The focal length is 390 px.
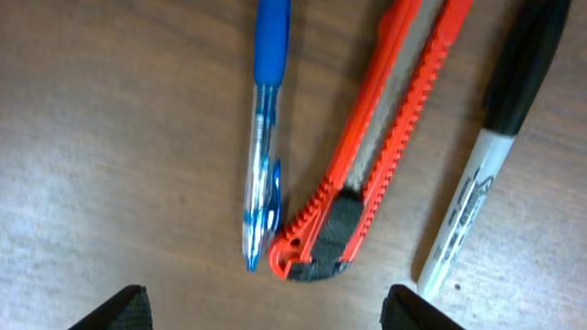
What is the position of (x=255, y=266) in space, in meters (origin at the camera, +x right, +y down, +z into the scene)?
(-0.018, 0.048, 0.179)

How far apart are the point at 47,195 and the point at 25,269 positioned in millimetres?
48

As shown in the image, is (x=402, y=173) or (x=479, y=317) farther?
(x=479, y=317)

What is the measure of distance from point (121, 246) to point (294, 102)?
109mm

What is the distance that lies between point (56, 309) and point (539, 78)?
24.7cm

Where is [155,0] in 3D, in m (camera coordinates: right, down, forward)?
(-0.051, -0.061, 0.139)

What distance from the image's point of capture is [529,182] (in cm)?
17.1

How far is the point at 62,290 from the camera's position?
0.630 feet

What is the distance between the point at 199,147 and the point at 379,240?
9.3 centimetres

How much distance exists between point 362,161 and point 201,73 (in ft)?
0.239

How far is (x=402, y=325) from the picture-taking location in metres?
0.083

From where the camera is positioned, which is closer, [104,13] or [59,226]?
[104,13]

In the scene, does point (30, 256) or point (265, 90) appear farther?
point (30, 256)

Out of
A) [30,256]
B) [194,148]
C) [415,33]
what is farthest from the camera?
[30,256]

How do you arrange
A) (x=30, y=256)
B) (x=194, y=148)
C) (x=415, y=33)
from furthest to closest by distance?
(x=30, y=256), (x=194, y=148), (x=415, y=33)

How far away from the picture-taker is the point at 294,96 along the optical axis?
0.154 metres

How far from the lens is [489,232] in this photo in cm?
18.1

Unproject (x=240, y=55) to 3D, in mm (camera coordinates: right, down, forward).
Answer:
(-20, -42, 147)

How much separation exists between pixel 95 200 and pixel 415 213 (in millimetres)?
146

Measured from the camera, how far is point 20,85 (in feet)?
0.492

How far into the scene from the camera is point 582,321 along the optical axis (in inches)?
7.98

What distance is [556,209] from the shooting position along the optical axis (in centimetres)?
17.7

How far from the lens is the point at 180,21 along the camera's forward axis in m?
0.142
